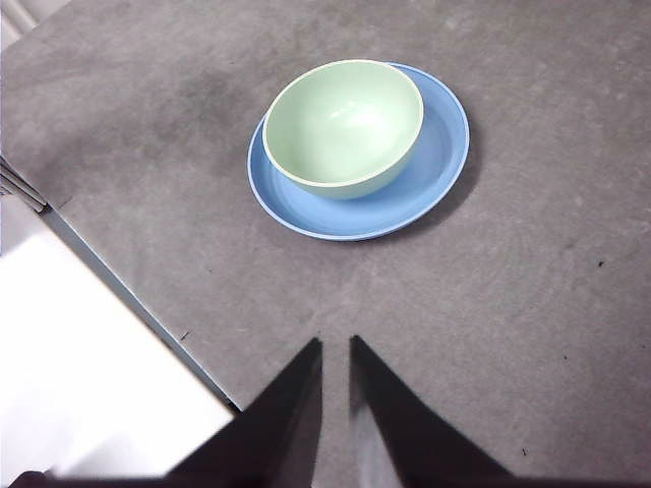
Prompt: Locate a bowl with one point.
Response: [343, 124]

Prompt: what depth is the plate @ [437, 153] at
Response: The depth at the plate @ [437, 153] is 40.2 centimetres.

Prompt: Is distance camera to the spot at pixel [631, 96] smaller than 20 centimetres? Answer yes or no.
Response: no

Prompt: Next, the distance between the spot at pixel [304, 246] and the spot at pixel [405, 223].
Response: The 3D distance between the spot at pixel [304, 246] and the spot at pixel [405, 223] comes to 9.1 centimetres.

